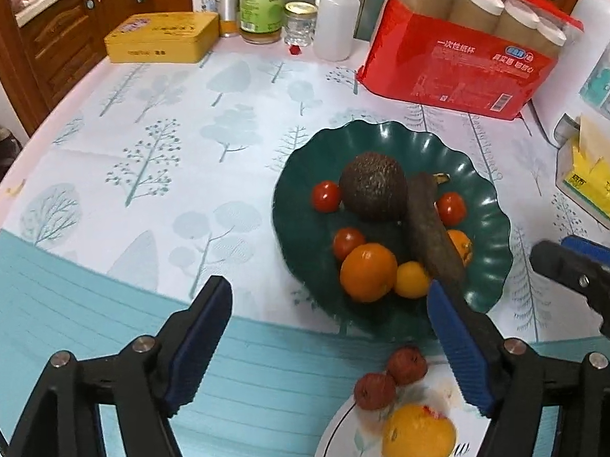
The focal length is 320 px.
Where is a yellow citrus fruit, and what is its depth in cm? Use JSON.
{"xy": [418, 437], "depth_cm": 15.9}
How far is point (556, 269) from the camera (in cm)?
12.6
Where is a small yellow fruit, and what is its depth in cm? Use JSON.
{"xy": [411, 278], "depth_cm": 24.3}
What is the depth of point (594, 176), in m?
0.34
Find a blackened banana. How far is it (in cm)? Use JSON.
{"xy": [431, 232], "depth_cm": 24.4}
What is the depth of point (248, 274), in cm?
25.7
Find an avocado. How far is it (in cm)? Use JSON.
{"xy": [373, 185], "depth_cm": 25.8}
